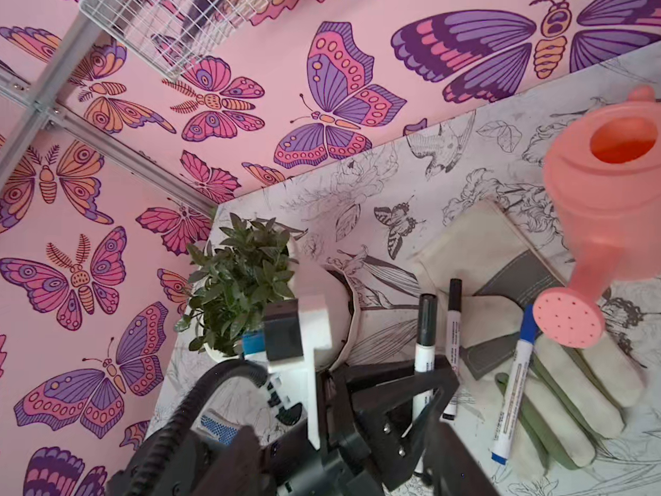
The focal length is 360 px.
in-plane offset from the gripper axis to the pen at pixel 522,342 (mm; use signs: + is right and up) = (174, -145)
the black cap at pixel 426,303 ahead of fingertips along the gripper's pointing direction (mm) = 164
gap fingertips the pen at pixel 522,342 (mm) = 301
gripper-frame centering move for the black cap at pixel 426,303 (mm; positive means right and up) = (69, -77)
